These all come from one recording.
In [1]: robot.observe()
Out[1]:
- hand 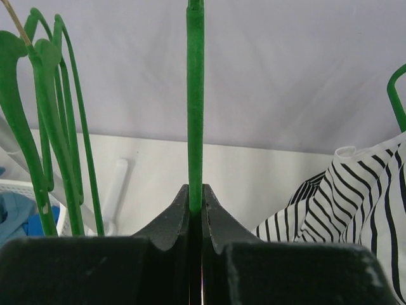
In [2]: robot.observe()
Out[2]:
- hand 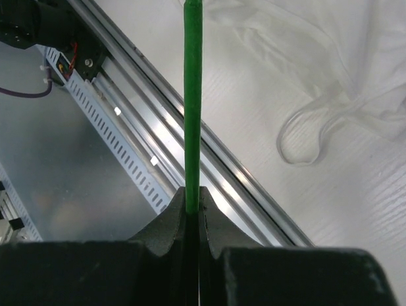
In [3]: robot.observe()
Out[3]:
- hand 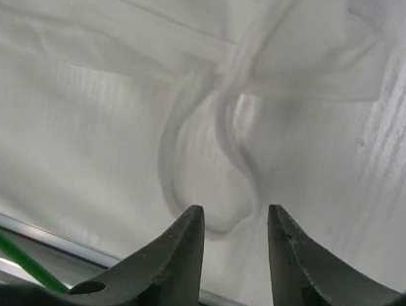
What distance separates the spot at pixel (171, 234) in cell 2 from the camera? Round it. Maybe 8 cm.
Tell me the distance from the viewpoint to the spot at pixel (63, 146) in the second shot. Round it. Depth: 50 cm.
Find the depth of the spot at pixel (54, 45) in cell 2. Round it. 42 cm from the camera.
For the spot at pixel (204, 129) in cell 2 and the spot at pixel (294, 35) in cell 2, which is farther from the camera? The spot at pixel (204, 129) in cell 2 is the farther one.
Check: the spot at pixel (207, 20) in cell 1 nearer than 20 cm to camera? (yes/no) no
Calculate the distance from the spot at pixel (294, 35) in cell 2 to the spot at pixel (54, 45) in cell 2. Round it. They're about 38 cm apart.
